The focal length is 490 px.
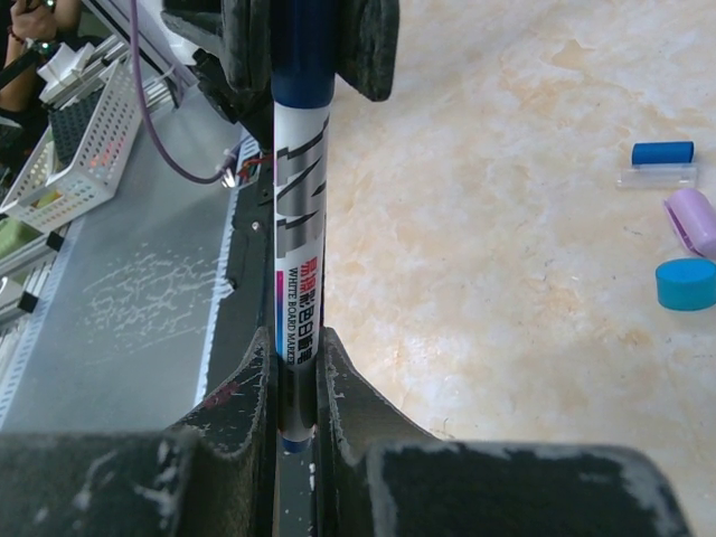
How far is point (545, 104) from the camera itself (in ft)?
1.35

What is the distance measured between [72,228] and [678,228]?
32.63 inches

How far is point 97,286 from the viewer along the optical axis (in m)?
0.63

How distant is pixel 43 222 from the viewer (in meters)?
0.79

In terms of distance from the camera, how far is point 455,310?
13.79 inches

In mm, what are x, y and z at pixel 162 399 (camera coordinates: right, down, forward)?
(-187, 125, 445)

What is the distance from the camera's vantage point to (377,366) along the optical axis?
0.36 meters

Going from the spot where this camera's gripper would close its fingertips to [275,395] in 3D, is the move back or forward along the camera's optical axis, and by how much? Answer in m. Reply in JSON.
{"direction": "back", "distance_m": 0.057}

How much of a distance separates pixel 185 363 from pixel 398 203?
25.3 centimetres

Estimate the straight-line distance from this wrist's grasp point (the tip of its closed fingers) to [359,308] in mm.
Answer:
247

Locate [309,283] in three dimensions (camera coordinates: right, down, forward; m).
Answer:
(-0.011, 0.003, 0.105)

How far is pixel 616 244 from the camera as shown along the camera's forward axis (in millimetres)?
318

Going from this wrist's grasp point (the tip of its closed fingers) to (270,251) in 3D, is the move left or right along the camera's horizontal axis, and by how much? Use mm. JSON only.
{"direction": "left", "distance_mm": 73}

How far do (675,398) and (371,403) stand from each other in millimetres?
237

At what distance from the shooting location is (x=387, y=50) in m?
0.07

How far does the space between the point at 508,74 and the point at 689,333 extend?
0.912 feet

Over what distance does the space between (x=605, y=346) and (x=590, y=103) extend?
201 mm

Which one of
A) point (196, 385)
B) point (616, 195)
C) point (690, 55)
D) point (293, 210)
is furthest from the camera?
point (196, 385)

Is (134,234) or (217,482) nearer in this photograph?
(217,482)

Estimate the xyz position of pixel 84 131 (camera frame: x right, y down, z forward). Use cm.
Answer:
(-47.4, -23.8, 79.6)

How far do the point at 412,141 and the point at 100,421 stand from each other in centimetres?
42.3

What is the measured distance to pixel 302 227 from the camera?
0.10 m

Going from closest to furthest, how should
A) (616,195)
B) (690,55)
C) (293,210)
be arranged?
(293,210) → (616,195) → (690,55)

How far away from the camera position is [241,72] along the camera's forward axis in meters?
0.08

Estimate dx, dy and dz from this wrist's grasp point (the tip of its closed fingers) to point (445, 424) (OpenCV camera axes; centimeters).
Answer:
(7.2, 7.7, 16.2)

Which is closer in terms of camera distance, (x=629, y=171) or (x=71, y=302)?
(x=629, y=171)
